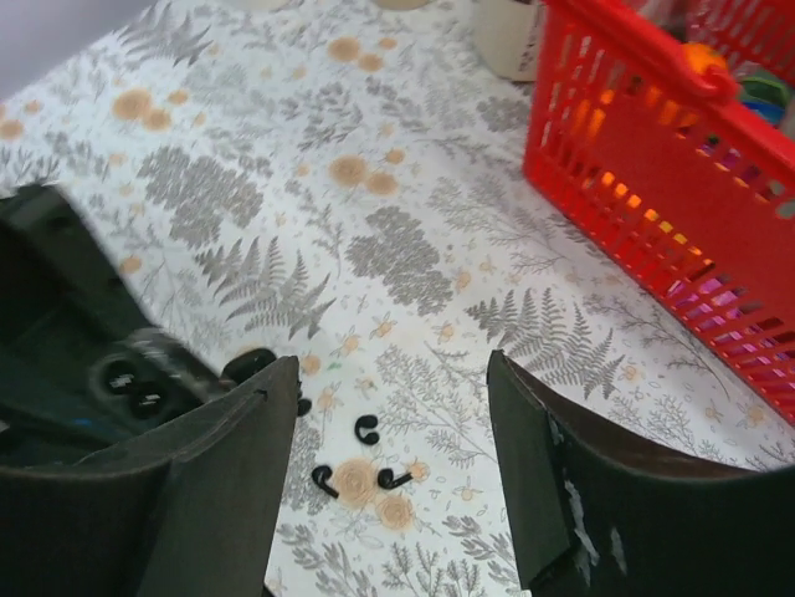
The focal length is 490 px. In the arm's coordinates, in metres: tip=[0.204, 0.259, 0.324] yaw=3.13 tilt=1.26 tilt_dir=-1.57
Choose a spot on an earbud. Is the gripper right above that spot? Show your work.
Earbud: pixel (368, 422)
Going straight down, the gripper lands at: (403, 456)
Offset right in the picture ≈ -0.032 m
Offset up in the picture ≈ 0.029 m
Picture right, in the arm's axes = (cos(yaw), sin(yaw)) = (cos(3.13), sin(3.13)) = (-1.000, 0.012)
Picture up, in the arm's axes = (-sin(yaw), cos(yaw)) = (-0.012, -1.000)
Move = offset right × picture right + offset up × picture up = -0.032 × (-1.000, 0.012) + 0.029 × (-0.012, -1.000) = (0.032, -0.029) m
Target = tip + move = (0.204, 0.259) + (0.032, -0.029) = (0.236, 0.230) m
Length of the move = √(0.032² + (-0.029)²) = 0.043 m
Lined up (within 0.02 m)? 0.043 ≥ 0.02, so no
